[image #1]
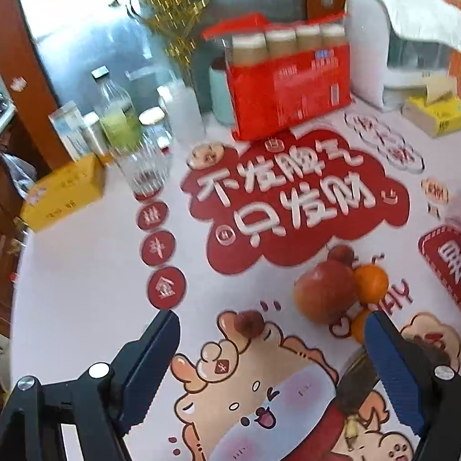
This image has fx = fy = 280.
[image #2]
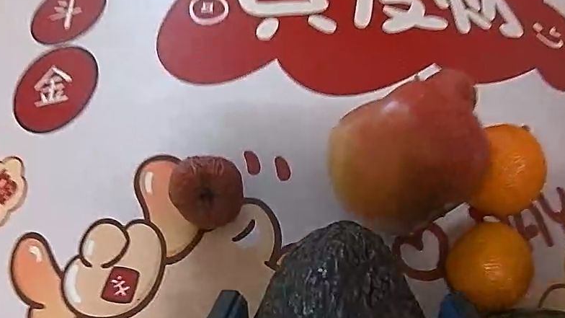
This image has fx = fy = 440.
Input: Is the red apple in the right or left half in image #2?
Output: right
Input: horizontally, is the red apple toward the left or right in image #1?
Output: right
